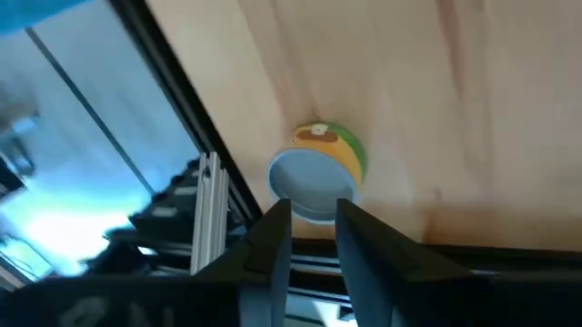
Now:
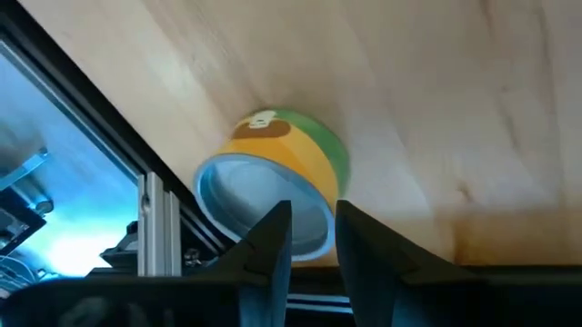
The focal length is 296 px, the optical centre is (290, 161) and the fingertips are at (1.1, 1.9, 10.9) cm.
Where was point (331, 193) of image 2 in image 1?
[358, 181]
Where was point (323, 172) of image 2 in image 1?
[355, 167]
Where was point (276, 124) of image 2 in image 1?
[329, 134]
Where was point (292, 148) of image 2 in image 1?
[338, 150]
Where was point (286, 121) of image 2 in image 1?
[335, 133]
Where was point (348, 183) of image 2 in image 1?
[365, 177]
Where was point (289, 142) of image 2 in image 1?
[337, 146]
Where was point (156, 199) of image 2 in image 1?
[215, 173]
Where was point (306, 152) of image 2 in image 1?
[346, 154]
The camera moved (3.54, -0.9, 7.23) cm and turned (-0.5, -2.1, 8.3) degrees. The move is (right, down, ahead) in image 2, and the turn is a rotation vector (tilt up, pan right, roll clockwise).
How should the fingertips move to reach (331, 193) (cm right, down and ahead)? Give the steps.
Match in image 1: (358, 181)
Lens distortion: small
With the camera's turn undone = (358, 181) rotated by (0.5, 2.1, -8.3) degrees = (371, 168)
Shift in x = 371 − 331 = 40 px
Pixels from centre = 371 − 290 = 81 px
Depth = (focal length × move right − pixels from centre × move ahead) / shift = (296 × 3.54 − 81 × 7.23) / 40 = (1047.84 − 585.63) / 40 = 462.21 / 40 = 11.6 cm
Right of the camera = (x − centre x) × depth / focal length = (331 − 290) × 11.6 / 296 = 1.6 cm
Down from the camera = (y − centre y) × depth / focal length = (193 − 161) × 11.6 / 296 = 1.3 cm
From the fingertips = (right, down, depth) − fingertips = (1.6, 1.3, 11.6) − (1.1, 1.9, 10.9) = (0.5, -0.6, 0.7) cm
Would closing now pinch that exact spot? maybe
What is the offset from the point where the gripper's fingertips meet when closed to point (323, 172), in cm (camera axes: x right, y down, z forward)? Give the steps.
Match in image 1: (355, 167)
Lens distortion: small
With the camera's turn undone = (355, 167) rotated by (0.5, 2.1, -8.3) degrees = (366, 154)
Shift in x = 366 − 323 = 43 px
Pixels from centre = 366 − 290 = 76 px
Depth = (focal length × move right − pixels from centre × move ahead) / shift = (296 × 3.54 − 76 × 7.23) / 43 = (1047.84 − 549.48) / 43 = 498.36 / 43 = 11.6 cm
Right of the camera = (x − centre x) × depth / focal length = (323 − 290) × 11.6 / 296 = 1.3 cm
Down from the camera = (y − centre y) × depth / focal length = (172 − 161) × 11.6 / 296 = 0.4 cm
From the fingertips = (right, down, depth) − fingertips = (1.3, 0.4, 11.6) − (1.1, 1.9, 10.9) = (0.2, -1.5, 0.7) cm
Would closing now pinch that exact spot? maybe
